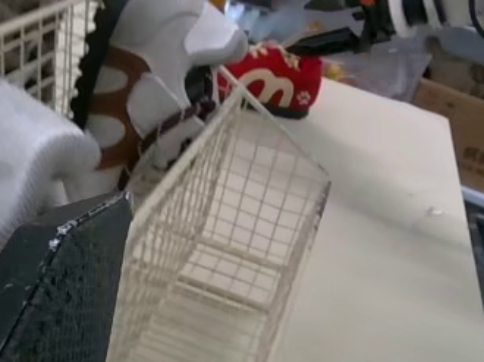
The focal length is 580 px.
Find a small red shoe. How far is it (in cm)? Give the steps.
Pixel: (279, 78)
Opposite edges: (264, 106), (284, 48)
Size in pixels = √((284 - 264)² + (106 - 48)²) = 61 px
Actual size ≈ 6.5 cm
Depth = focal length · actual size / size in pixels = 580 · 6.5 / 61 = 61.8 cm
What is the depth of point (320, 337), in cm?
38.1
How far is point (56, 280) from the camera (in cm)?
7.0
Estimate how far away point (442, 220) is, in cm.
54.4
